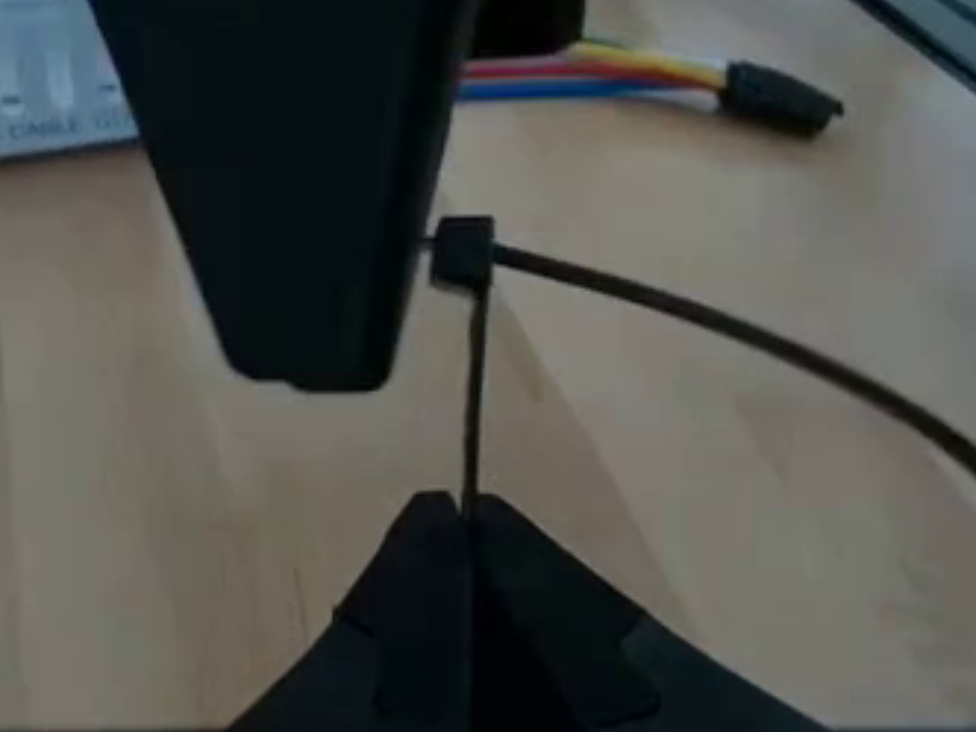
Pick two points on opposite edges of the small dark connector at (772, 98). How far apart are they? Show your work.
Physical size ≈ 3.9 cm
Edge pixels: (728, 84), (834, 119)
Size in pixels = sqrt((834 - 728)^2 + (119 - 84)^2) = 112 px
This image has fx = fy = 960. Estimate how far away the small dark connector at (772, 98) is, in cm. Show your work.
Depth = focal length * physical size / size in pixels = 960 * 3.9 / 112 = 33.4 cm
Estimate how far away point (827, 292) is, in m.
0.278
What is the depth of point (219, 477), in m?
0.205
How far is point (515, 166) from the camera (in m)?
0.305
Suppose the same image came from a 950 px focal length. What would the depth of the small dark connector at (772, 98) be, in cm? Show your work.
Depth = focal length * physical size / size in pixels = 950 * 3.9 / 112 = 33.1 cm
